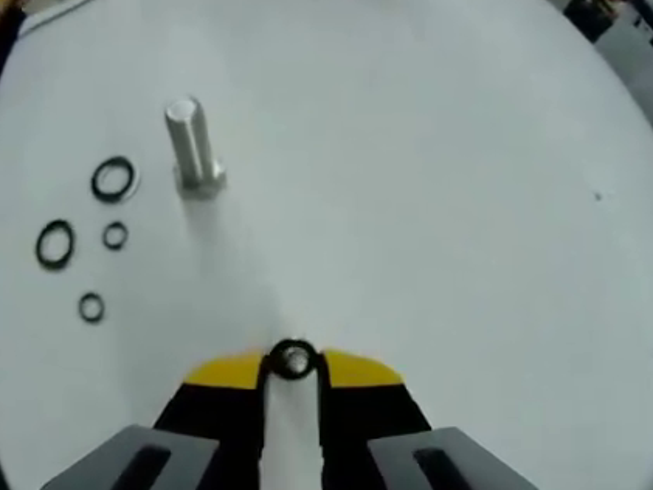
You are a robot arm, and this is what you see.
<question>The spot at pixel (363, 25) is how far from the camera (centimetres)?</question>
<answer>That's 29.1cm.</answer>
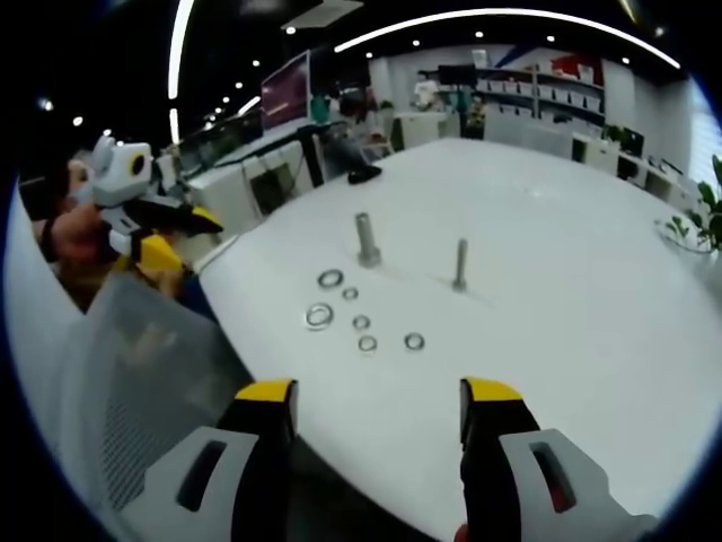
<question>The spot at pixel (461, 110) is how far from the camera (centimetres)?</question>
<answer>That's 270.1cm.</answer>
